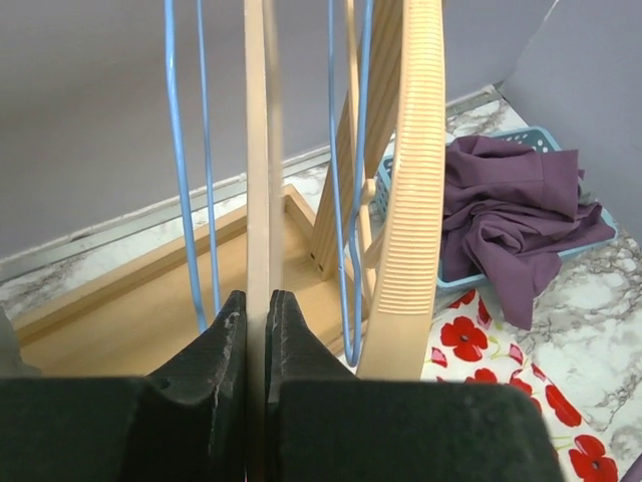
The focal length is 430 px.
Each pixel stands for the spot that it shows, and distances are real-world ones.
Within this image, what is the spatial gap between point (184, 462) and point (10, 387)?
0.069 ft

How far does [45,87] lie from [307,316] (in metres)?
0.403

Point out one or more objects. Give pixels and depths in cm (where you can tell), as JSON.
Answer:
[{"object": "ribbed cream hanger", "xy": [418, 181]}, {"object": "thin pale wooden hanger", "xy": [258, 151]}, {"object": "purple garment", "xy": [519, 211], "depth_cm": 58.2}, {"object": "blue basket", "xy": [531, 134], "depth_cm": 71.9}, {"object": "marble tabletop", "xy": [629, 302], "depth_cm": 68.7}, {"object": "poppy-print skirt", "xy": [531, 378], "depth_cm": 60.5}]

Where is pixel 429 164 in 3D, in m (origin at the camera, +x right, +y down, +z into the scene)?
(0.037, -0.026, 0.151)

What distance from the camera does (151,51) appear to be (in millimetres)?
433

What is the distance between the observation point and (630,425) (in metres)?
0.597

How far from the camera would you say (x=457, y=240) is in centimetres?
61.1

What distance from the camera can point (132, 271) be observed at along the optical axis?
543 millimetres

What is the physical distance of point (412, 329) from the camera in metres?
0.165

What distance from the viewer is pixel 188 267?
1.965 ft

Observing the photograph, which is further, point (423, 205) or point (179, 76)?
point (179, 76)

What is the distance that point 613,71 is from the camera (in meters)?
0.722

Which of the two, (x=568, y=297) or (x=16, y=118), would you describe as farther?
(x=568, y=297)

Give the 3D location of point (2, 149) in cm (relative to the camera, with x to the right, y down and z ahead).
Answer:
(-33.8, -9.8, 43.2)

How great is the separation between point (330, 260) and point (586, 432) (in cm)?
39.6

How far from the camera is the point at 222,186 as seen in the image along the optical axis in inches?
27.09

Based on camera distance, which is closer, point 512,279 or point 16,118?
point 16,118

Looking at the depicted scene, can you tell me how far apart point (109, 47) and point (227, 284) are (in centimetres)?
32.3
